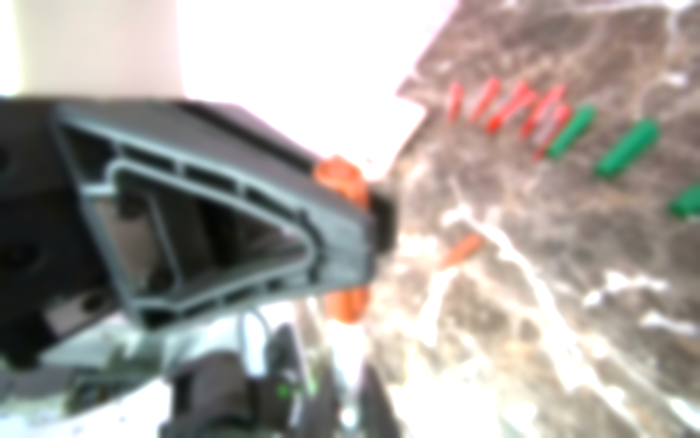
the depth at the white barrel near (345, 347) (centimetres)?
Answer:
7.0
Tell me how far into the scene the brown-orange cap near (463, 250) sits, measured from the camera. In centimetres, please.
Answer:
24.2
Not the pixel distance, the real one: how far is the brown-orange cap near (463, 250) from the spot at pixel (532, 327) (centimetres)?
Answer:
7.7
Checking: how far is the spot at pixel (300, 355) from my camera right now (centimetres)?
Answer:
36.5
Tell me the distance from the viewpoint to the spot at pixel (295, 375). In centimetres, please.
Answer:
34.4
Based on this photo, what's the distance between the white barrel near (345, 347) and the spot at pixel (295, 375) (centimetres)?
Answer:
33.1
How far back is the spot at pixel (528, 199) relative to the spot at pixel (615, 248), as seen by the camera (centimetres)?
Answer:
4.9
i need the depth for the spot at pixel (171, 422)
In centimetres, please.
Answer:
22.2
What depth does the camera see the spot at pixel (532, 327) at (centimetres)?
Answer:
19.5
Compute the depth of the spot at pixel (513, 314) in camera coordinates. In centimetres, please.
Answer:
20.5
